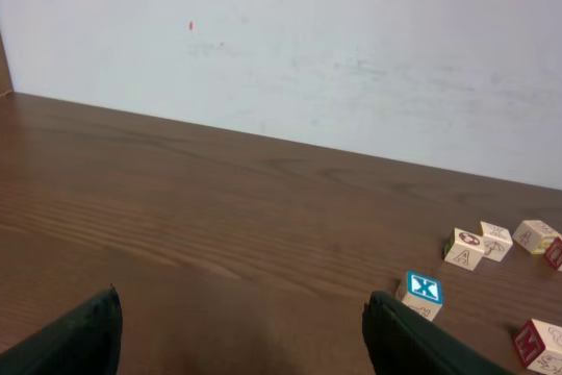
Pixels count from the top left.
Question: In which direction, left or right, would the white cube at pixel (496, 238) travel across the frame if it were taken away from the middle?
Answer: right

Question: A puck slides from the white cube at pixel (496, 238) horizontally toward the left border of the image. Will it go over the image's central vertical line?
Answer: yes

